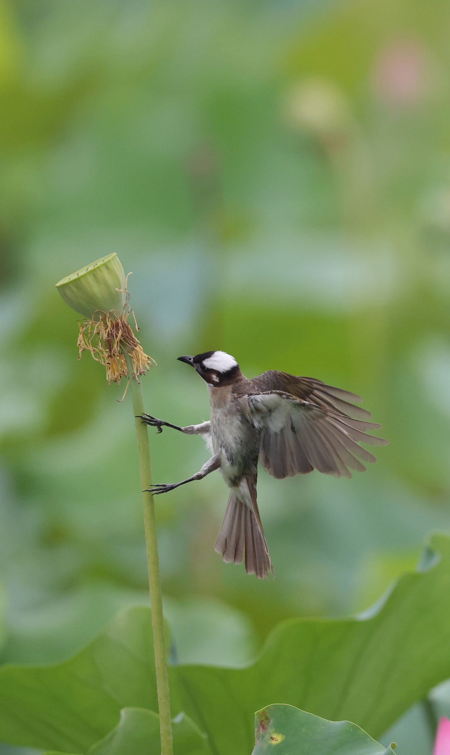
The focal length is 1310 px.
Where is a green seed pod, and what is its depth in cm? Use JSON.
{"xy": [96, 288], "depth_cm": 100.6}
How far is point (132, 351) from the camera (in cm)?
104.8
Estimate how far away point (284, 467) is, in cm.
126.2
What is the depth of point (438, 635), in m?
1.319
